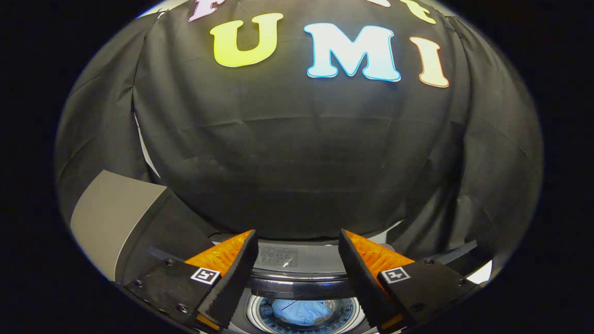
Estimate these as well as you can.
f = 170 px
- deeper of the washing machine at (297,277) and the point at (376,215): point at (376,215)
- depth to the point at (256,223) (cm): 91.1
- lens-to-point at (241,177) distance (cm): 76.8
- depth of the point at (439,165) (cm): 63.4
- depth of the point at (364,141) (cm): 61.9
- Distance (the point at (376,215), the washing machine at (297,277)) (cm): 75.4
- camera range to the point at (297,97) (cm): 56.6
